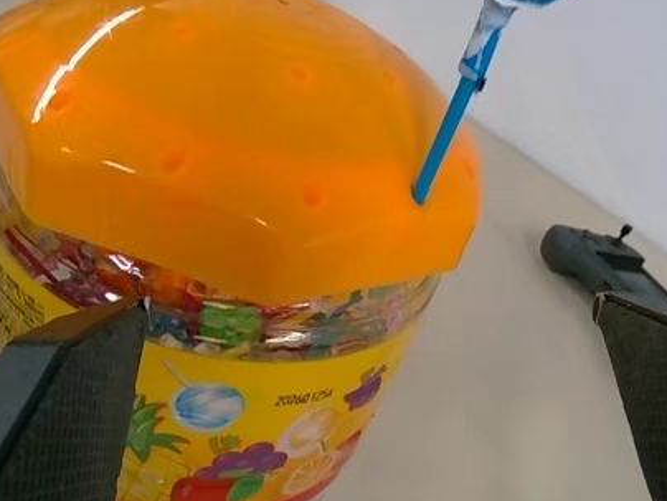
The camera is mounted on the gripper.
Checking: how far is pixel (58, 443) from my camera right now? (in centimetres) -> About 6.9 cm
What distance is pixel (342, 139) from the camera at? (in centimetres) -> About 13.9 cm
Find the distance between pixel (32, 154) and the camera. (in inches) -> About 5.0 in
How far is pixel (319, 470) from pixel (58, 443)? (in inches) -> About 5.4 in
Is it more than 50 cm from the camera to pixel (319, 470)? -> No
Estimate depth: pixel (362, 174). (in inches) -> About 5.4 in
